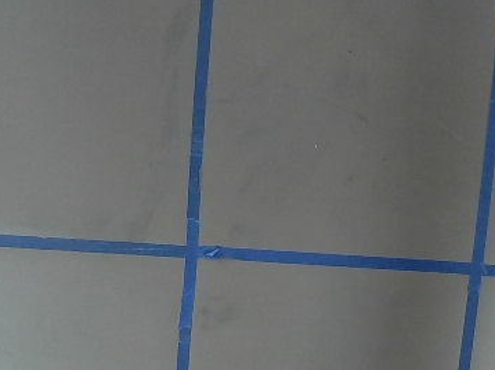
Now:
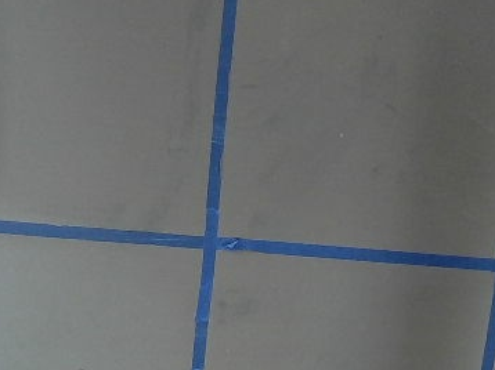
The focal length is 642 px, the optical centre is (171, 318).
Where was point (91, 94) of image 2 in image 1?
[74, 110]
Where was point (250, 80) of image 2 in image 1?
[227, 95]
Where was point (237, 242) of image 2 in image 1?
[217, 250]
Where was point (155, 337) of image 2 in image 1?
[140, 344]
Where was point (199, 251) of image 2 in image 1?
[181, 260]
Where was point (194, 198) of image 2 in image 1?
[175, 208]
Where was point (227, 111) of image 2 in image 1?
[205, 124]
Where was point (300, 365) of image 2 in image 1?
[282, 369]
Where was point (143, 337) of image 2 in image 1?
[128, 344]
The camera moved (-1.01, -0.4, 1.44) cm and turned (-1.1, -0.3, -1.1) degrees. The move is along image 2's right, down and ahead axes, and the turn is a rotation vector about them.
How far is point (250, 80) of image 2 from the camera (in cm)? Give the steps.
Same point in image 1: (227, 95)
Lens distortion: small
Without the rotation = (227, 95) rotated by (1.1, 0.3, 1.1) degrees = (235, 82)
Shift in x = 235 - 250 = -15 px
Pixels from centre = 235 - 171 = 64 px
Depth = (focal length * move right - pixels from centre * move ahead) / shift = (642 * (-1.01) - 64 * 1.44) / (-15) = (-648.42 - 92.16) / (-15) = -740.58 / (-15) = 49.4 cm
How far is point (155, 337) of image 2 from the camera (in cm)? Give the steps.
Same point in image 1: (140, 344)
Lens distortion: small
Without the rotation = (140, 344) rotated by (1.1, 0.3, 1.1) degrees = (143, 331)
Shift in x = 143 - 155 = -12 px
Pixels from centre = 143 - 171 = -28 px
Depth = (focal length * move right - pixels from centre * move ahead) / shift = (642 * (-1.01) - (-28) * 1.44) / (-12) = (-648.42 - (-40.32)) / (-12) = -608.1 / (-12) = 50.7 cm
